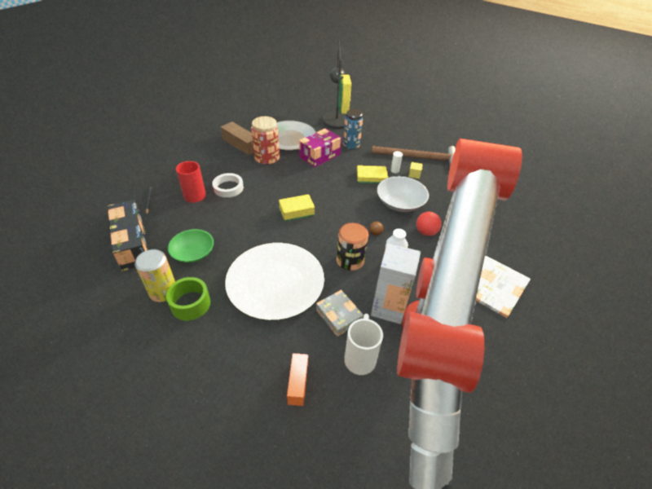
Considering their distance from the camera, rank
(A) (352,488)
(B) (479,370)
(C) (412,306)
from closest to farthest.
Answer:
1. (B) (479,370)
2. (A) (352,488)
3. (C) (412,306)

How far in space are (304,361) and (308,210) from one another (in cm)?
49.1

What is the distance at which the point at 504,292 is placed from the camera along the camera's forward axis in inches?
40.09

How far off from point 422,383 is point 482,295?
56.9cm

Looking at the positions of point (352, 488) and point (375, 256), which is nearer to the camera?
point (352, 488)

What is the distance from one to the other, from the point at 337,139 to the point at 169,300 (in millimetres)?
781

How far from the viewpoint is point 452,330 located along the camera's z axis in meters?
0.505

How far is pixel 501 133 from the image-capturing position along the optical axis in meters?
1.587

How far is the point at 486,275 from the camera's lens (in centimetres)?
105.4

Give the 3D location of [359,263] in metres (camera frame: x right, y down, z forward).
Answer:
(0.086, 0.050, 1.047)

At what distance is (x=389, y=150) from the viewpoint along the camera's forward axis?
1431 millimetres

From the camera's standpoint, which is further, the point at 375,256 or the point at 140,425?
the point at 375,256

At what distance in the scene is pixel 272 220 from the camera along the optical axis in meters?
1.188

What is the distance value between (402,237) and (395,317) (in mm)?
194

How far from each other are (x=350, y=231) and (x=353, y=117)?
21.45 inches

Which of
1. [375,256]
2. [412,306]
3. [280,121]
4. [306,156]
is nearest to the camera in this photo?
[412,306]

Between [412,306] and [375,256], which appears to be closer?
[412,306]

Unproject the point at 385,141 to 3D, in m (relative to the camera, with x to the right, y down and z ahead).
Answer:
(0.223, -0.389, 1.514)

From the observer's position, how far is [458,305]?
20.65 inches

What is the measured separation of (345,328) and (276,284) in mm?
215

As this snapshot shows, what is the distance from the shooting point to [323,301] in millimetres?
956

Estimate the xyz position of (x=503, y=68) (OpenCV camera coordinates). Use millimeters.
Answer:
(898, -889, 2031)

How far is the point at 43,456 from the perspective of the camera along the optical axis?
0.729 m
